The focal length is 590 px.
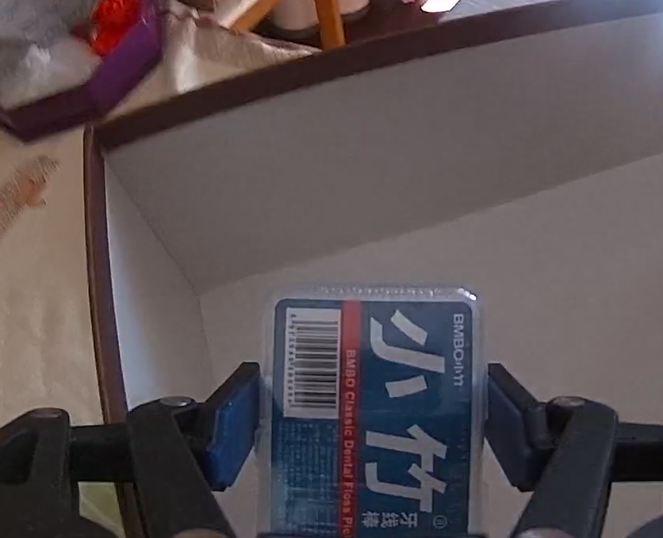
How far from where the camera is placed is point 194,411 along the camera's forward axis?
10.5 cm

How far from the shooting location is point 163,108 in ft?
0.57

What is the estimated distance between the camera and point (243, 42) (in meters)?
0.77

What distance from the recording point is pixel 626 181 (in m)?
0.27

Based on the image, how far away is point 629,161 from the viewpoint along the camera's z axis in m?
0.28

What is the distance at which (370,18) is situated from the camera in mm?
1454

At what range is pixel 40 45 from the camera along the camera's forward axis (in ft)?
2.42

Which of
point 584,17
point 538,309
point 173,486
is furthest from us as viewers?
point 538,309

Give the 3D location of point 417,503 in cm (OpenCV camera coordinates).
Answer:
(1.8, 5.0, 11.9)

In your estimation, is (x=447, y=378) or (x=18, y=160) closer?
(x=447, y=378)

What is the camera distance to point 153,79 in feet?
2.50

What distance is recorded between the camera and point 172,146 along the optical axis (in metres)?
0.18

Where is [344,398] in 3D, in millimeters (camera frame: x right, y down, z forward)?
(3, 28, 126)

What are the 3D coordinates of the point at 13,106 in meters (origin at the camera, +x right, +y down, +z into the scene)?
(-0.432, -0.210, 0.696)

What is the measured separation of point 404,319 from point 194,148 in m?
0.10

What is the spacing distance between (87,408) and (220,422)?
505mm

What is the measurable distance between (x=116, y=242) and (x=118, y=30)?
27.25 inches

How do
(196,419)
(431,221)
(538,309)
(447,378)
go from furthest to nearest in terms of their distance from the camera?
(431,221), (538,309), (447,378), (196,419)

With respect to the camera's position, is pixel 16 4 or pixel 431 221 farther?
pixel 16 4

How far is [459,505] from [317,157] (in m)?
0.13

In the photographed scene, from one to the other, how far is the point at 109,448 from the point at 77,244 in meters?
0.61

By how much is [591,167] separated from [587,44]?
90 millimetres

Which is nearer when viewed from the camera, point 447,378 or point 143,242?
point 447,378
